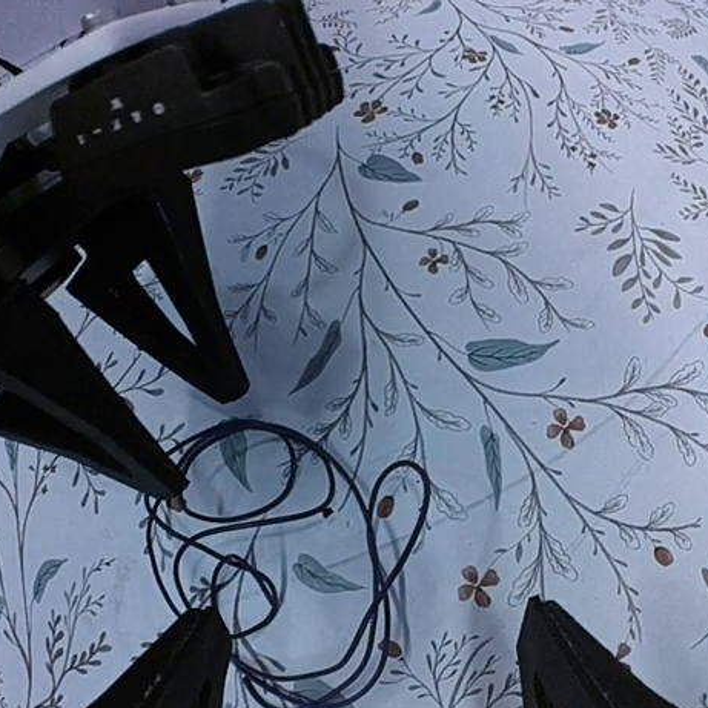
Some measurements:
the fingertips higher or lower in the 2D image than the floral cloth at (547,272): lower
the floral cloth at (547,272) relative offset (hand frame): 7 cm right / 4 cm up / 14 cm forward
